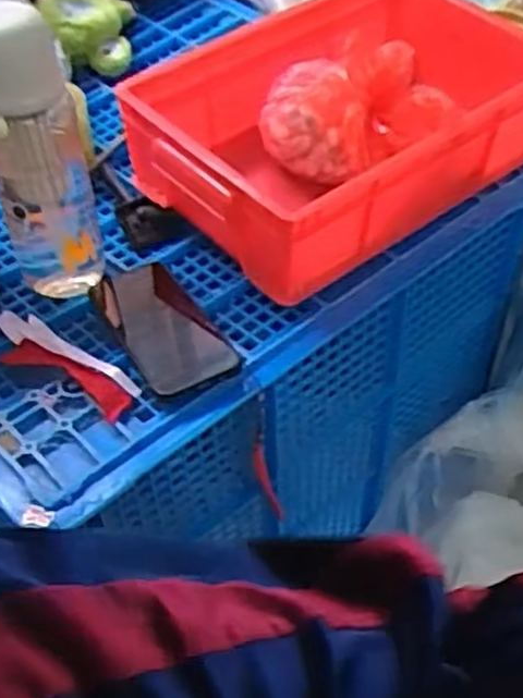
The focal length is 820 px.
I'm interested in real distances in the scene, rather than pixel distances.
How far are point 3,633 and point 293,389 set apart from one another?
0.551 metres

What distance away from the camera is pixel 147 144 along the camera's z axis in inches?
30.01

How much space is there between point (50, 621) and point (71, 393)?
467mm

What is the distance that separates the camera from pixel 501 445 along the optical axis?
3.148ft

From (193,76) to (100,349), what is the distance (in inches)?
10.55

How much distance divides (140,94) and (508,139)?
340mm

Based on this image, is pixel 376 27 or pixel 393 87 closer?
pixel 393 87

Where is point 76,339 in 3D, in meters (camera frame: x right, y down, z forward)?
(-0.162, -0.006, 0.732)

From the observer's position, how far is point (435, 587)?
27.9 cm

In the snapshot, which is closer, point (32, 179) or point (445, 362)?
point (32, 179)

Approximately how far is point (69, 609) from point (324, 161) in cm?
63.1

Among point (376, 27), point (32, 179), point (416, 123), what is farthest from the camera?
point (376, 27)

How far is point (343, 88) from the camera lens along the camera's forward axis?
0.793 metres

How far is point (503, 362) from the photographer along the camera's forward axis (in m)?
1.026

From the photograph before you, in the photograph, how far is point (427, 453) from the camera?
968 millimetres

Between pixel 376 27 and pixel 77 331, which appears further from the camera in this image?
pixel 376 27

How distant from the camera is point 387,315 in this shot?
0.793 meters

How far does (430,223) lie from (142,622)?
25.17 inches

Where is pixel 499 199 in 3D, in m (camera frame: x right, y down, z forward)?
(0.230, -0.138, 0.835)

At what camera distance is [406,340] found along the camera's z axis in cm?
84.9

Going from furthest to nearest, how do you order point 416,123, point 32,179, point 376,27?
point 376,27 > point 416,123 > point 32,179

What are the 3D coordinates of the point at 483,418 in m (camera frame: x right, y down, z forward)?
(0.255, 0.082, 0.945)

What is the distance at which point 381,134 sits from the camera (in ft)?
2.538
